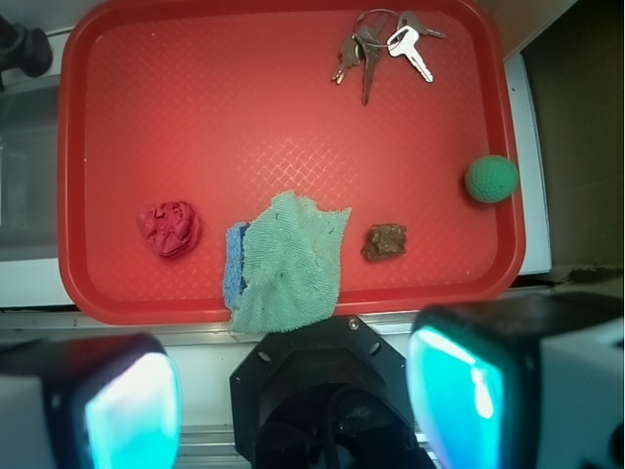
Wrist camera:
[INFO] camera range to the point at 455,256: 30.5 cm
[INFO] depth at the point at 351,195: 30.8 cm
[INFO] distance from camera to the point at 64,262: 28.8 cm
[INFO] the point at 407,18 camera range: 31.6 cm
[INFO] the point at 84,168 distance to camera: 30.7 cm
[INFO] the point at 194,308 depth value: 29.2 cm
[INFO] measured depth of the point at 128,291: 30.2 cm
